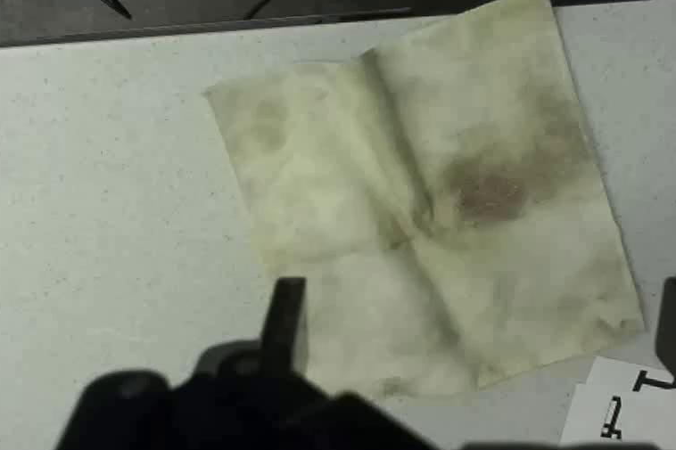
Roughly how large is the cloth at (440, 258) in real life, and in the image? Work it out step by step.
Real size ≈ 28.8 cm
Edge pixels: (377, 47), (478, 385)
Apparent size = √((478 - 377)² + (385 - 47)²) = 353 px
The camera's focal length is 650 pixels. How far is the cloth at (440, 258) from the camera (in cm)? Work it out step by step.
Distance from the camera = focal length × real size / apparent size = 650 × 28.8 / 353 = 53.0 cm
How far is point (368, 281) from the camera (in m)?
0.53
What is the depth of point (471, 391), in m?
0.56
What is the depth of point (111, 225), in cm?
51.7
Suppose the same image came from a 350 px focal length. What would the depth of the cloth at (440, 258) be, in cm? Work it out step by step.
Distance from the camera = focal length × real size / apparent size = 350 × 28.8 / 353 = 28.6 cm
